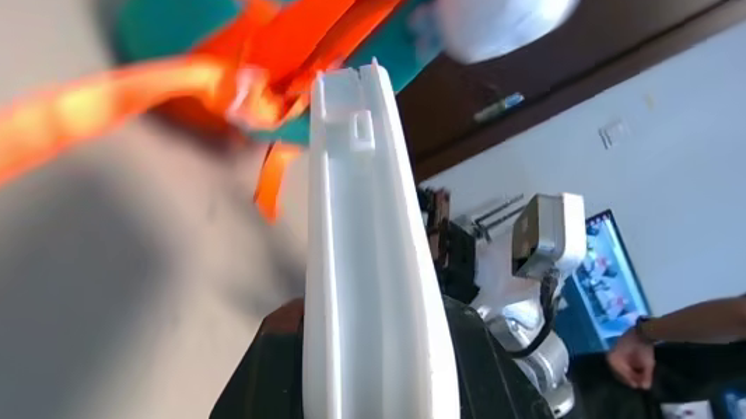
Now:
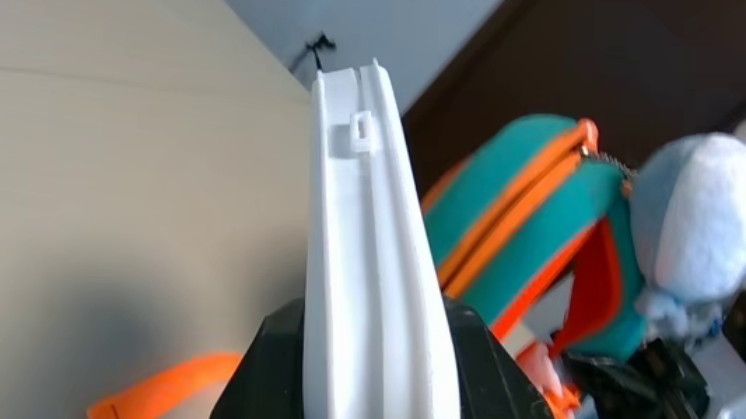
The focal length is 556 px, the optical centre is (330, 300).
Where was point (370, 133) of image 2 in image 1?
moved
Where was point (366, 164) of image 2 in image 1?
moved
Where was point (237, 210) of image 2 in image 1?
out of view
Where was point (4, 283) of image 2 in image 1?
out of view
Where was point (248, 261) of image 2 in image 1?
[90, 66]
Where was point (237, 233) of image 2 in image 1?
[79, 24]
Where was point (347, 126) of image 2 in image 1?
moved
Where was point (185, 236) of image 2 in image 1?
out of view
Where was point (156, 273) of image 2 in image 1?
out of view
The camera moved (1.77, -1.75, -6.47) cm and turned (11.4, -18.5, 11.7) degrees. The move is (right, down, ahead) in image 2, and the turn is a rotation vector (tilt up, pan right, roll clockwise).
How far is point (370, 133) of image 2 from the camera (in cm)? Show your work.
Same point in image 1: it moved, so can't triangulate
Depth ≈ 12.1 cm
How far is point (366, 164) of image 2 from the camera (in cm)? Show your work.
Same point in image 1: it moved, so can't triangulate
Depth ≈ 11.7 cm
